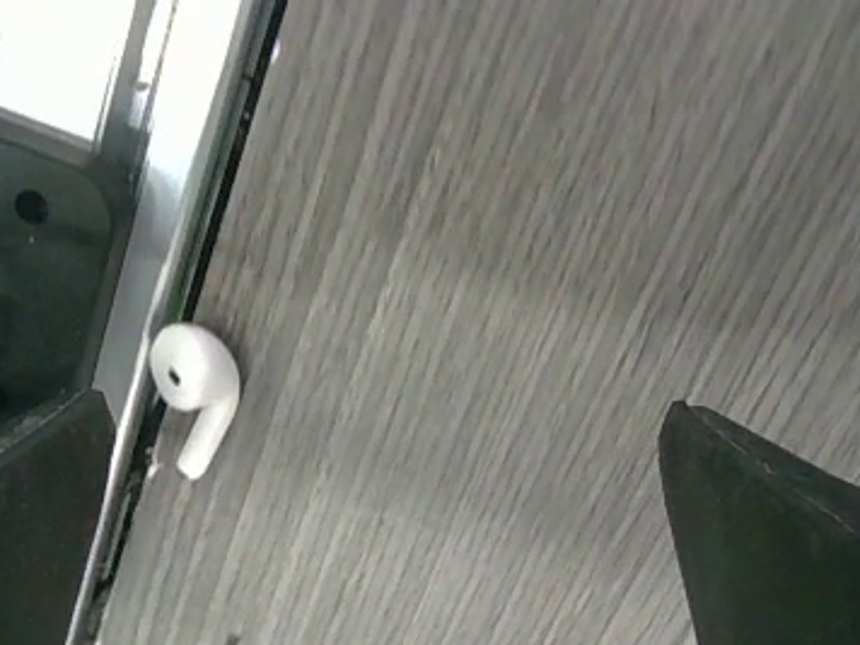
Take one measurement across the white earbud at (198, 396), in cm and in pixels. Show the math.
Actual span ≈ 1.4 cm
Endpoints: (168, 405), (240, 386)
Span in the image = √((240 - 168)² + (405 - 386)²) = 74 px
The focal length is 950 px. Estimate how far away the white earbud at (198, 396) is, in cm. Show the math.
Distance from the camera = focal length × actual span / span in the image = 950 × 1.4 / 74 = 18.0 cm
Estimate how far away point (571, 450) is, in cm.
18.2
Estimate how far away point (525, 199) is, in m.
0.166
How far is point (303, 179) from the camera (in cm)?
16.9
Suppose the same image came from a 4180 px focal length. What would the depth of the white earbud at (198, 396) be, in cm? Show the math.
Distance from the camera = focal length × actual span / span in the image = 4180 × 1.4 / 74 = 79.1 cm
